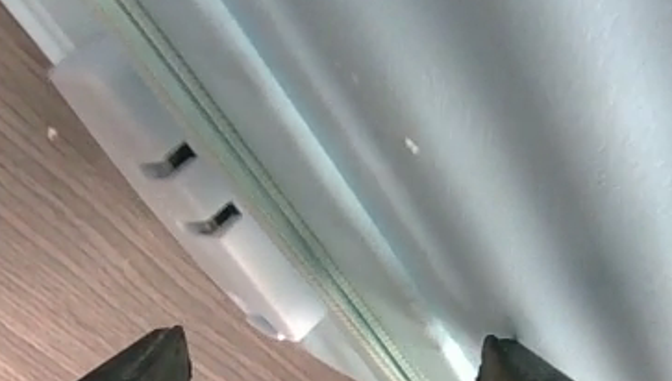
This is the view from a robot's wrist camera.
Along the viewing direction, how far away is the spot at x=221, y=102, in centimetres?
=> Maybe 14.0 centimetres.
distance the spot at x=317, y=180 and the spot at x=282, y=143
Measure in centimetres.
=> Estimated: 0.9 centimetres.
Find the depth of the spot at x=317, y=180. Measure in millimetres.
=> 140 millimetres, roughly.
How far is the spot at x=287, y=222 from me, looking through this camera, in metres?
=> The depth is 0.160 metres.
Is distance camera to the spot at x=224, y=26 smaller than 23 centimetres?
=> Yes
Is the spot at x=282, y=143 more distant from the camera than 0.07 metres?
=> Yes
